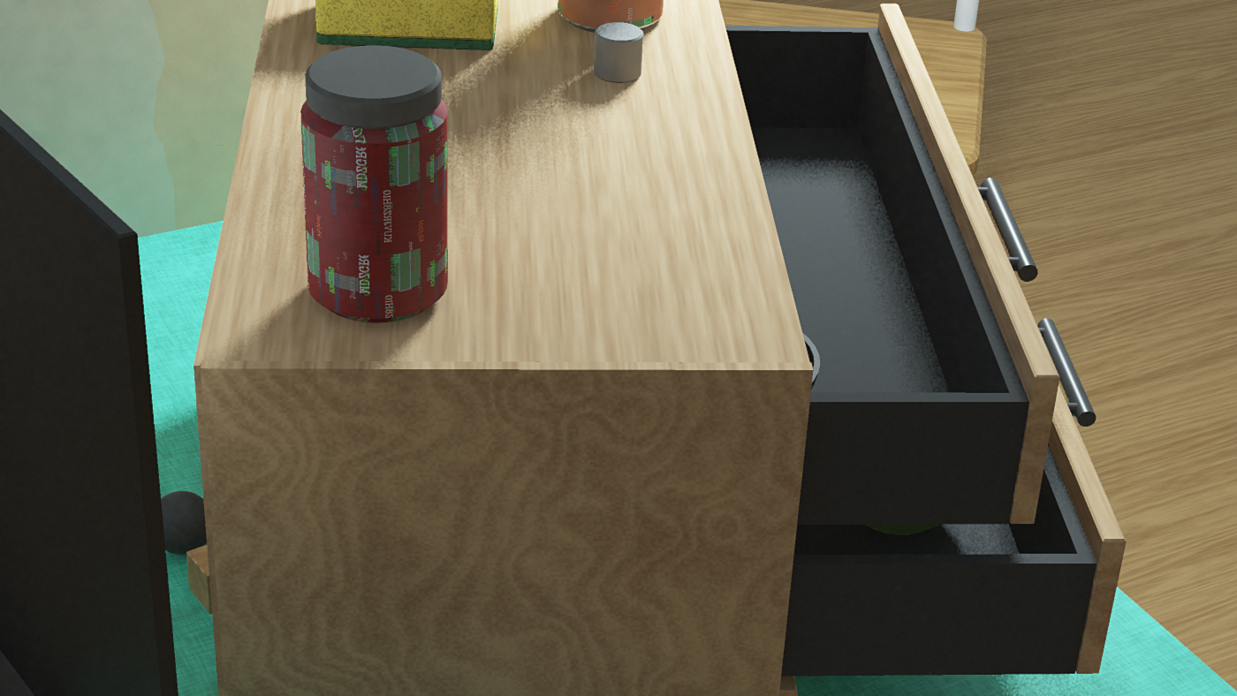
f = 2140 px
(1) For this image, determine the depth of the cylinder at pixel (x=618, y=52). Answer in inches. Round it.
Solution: Approx. 49 inches.
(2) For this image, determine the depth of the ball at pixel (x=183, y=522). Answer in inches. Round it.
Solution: Approx. 52 inches.
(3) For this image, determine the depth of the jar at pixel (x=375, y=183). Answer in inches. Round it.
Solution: Approx. 38 inches.
